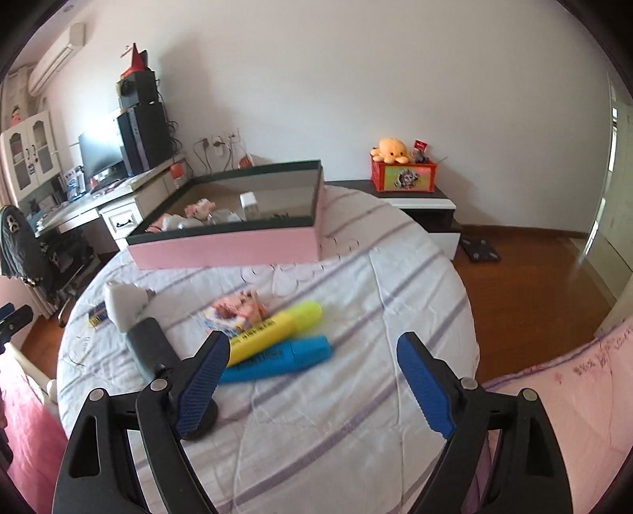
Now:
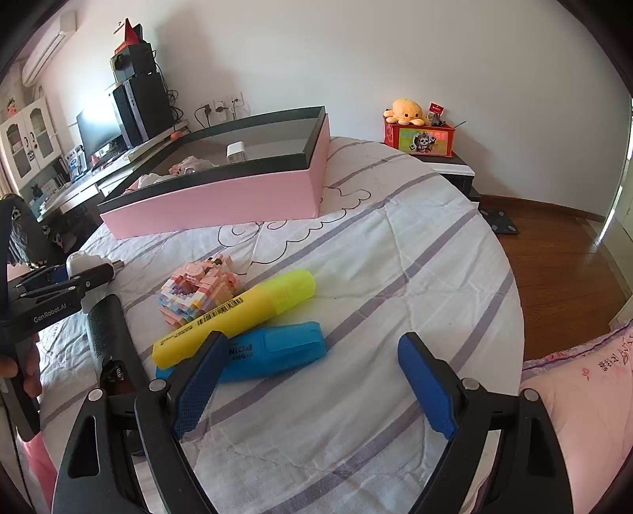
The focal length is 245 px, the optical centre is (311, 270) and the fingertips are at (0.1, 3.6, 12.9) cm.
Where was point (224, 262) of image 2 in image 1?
[253, 295]
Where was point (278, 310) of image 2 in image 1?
[298, 329]
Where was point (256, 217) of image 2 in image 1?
[269, 260]
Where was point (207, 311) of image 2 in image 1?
[247, 330]
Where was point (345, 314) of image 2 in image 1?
[341, 330]
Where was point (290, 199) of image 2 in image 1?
[298, 248]
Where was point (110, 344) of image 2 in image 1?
[158, 356]
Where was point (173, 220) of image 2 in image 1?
[197, 258]
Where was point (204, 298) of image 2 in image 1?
[244, 321]
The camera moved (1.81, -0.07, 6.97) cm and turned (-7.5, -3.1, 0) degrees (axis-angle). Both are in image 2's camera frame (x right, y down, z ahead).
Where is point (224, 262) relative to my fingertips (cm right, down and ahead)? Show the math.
In image 1: (253, 295)
Lens distortion: small
Without the rotation = (253, 295) rotated by (7.5, 3.1, 0) degrees = (267, 263)
Parallax in x = 267 - 224 = 43 px
Pixels from centre = 267 - 311 = -44 px
Depth = (focal length * move right - pixels from centre * move ahead) / parallax = (245 * 1.81 - (-44) * 6.97) / 43 = (443.45 - (-306.68)) / 43 = 750.13 / 43 = 17.4 cm
Right of the camera ~ -6.5 cm
Down from the camera ~ -0.6 cm
From the fingertips = (right, down, depth) - fingertips = (-6.5, -0.6, 17.4) - (0.1, 3.6, 12.9) = (-6.6, -4.2, 4.5) cm
Would closing now pinch that exact spot? no
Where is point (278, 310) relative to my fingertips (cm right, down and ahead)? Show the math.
In image 1: (298, 329)
Lens distortion: small
Without the rotation = (298, 329) rotated by (7.5, 3.1, 0) degrees = (311, 296)
Parallax in x = 311 - 278 = 33 px
Pixels from centre = 311 - 311 = 0 px
Depth = (focal length * move right - pixels from centre * move ahead) / parallax = (245 * 1.81 - 0 * 6.97) / 33 = (443.45 - 0) / 33 = 443.45 / 33 = 13.4 cm
Right of the camera = (x - centre x) * depth / focal length = (278 - 311) * 13.4 / 245 = -1.8 cm
Down from the camera = (y - centre y) * depth / focal length = (310 - 270) * 13.4 / 245 = 2.2 cm
From the fingertips = (right, down, depth) - fingertips = (-1.8, 2.2, 13.4) - (0.1, 3.6, 12.9) = (-1.9, -1.4, 0.5) cm
Would closing now pinch that exact spot? maybe
